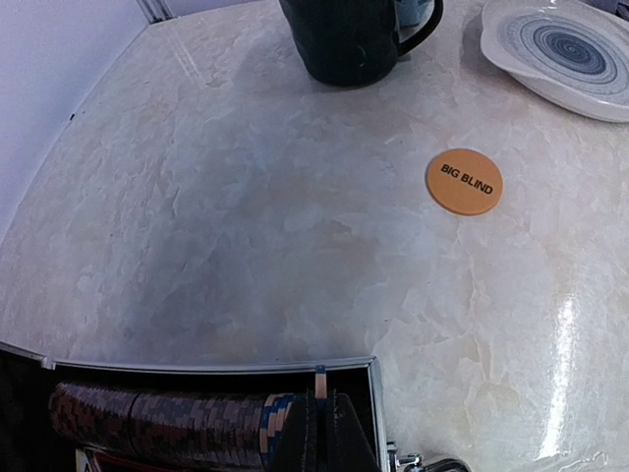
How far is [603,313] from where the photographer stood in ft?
0.474

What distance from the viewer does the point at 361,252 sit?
0.196 metres

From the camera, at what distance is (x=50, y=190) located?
308 millimetres

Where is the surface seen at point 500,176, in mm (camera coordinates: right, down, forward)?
(115, -37, 194)

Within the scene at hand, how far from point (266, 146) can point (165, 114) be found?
0.134 m

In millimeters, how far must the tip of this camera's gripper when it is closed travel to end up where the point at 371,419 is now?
44

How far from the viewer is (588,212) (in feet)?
0.562

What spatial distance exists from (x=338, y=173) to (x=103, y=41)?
47.1 centimetres

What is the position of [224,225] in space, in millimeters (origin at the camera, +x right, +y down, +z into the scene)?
(-61, -7, 226)

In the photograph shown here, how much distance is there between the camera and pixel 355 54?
22.8 cm

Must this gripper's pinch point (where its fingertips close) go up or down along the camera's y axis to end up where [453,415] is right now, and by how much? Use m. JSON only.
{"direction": "down", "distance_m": 0.037}

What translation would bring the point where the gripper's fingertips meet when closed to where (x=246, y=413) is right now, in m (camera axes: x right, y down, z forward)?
(-0.030, 0.022, 0.035)

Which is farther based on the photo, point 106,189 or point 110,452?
point 106,189

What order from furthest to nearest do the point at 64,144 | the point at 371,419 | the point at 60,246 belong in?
1. the point at 64,144
2. the point at 60,246
3. the point at 371,419

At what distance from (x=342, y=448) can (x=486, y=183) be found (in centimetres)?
18.1

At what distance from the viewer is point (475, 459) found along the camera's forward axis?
13.3 centimetres

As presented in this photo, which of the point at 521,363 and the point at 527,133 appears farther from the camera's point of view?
the point at 527,133

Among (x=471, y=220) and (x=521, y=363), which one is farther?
(x=471, y=220)

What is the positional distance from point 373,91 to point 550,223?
6.35 inches

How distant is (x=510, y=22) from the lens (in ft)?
0.817

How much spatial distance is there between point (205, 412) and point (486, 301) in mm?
148

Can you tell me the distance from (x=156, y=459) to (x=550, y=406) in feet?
0.645

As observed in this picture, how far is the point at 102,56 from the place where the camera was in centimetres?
41.8

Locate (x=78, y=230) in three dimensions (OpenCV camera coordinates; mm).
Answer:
(-215, -5, 264)

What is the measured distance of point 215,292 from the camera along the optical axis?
20.5 cm

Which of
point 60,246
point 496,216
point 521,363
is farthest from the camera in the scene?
point 60,246

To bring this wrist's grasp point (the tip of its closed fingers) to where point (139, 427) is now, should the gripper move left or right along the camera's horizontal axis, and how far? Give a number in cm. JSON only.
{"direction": "left", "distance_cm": 8.4}
